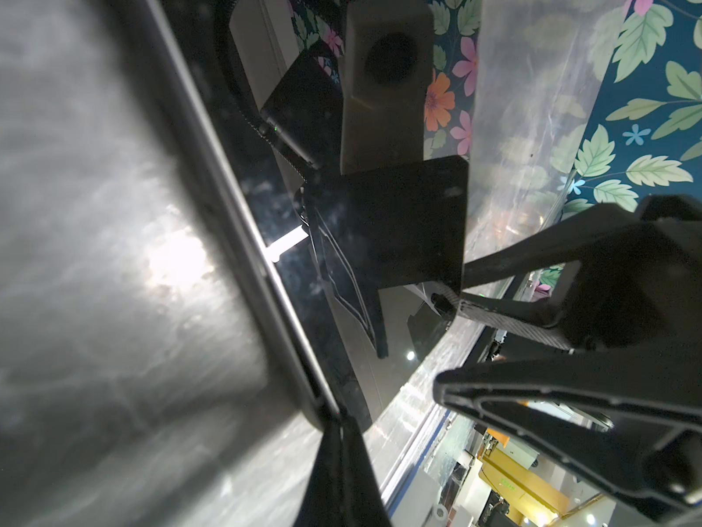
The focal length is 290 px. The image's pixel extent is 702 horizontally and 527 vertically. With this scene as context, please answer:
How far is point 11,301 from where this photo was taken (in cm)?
3.7

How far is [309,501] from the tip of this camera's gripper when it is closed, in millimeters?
34

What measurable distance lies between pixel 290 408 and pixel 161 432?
4.1 cm

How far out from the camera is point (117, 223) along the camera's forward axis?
0.043 meters

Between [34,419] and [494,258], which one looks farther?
[494,258]

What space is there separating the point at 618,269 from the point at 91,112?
156 mm

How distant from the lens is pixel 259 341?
7.4 centimetres

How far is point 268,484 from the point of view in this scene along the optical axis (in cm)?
10.1

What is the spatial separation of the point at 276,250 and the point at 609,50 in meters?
0.465

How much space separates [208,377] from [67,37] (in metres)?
0.058

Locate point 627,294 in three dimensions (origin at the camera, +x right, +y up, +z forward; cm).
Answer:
(10.4, -1.1, 11.2)

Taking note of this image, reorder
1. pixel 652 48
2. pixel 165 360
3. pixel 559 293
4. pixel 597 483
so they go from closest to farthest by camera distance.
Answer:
pixel 165 360, pixel 597 483, pixel 559 293, pixel 652 48

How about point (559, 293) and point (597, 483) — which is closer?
point (597, 483)

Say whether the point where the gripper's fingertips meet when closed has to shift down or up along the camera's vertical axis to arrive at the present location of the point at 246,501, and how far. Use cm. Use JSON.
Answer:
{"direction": "down", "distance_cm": 2.1}

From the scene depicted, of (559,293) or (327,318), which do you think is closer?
(327,318)

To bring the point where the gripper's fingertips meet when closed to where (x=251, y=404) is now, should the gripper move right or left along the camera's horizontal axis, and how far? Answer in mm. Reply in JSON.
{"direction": "left", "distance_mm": 25}

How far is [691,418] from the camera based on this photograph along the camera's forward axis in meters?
0.070

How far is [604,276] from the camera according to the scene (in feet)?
0.377

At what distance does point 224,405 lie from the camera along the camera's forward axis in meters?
0.072

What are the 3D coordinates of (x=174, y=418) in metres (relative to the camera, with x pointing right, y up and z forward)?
(-0.038, -0.031, 0.062)

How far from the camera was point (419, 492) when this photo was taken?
0.915ft

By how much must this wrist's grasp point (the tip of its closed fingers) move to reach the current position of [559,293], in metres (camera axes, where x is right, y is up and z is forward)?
(0.089, 0.040, 0.029)

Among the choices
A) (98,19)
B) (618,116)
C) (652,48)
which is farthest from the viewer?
(618,116)

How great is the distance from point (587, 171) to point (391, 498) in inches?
21.86

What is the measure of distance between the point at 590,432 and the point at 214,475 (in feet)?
0.355

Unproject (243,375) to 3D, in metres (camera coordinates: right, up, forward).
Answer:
(-0.027, -0.027, 0.073)

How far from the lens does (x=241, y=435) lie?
81 mm
